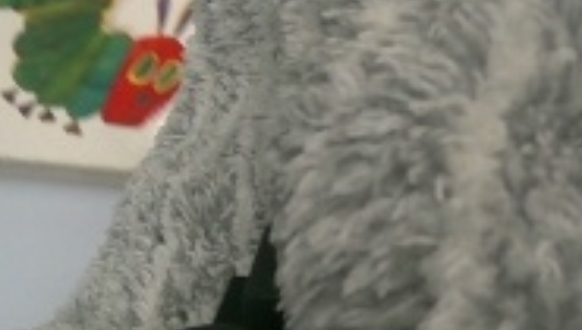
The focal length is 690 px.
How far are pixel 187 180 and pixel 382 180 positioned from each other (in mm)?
57

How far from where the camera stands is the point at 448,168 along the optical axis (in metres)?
0.075

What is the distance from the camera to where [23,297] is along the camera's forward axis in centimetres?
23.3

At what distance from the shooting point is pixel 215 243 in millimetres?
115

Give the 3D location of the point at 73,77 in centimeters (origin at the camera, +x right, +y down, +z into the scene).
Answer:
(-7.9, -3.2, 26.7)

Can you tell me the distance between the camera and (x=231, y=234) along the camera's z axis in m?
0.115

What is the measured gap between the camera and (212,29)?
0.485ft

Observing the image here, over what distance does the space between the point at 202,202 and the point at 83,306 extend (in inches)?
1.03

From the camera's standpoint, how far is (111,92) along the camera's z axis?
0.261m

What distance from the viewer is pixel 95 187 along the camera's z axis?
254mm

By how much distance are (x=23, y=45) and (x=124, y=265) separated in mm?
184

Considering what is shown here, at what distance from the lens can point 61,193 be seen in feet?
0.832

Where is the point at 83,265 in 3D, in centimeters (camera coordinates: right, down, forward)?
(-6.8, 3.4, 23.7)

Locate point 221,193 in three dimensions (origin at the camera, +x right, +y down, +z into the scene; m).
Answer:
(-0.012, 0.005, 0.121)

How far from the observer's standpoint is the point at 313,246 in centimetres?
7.6
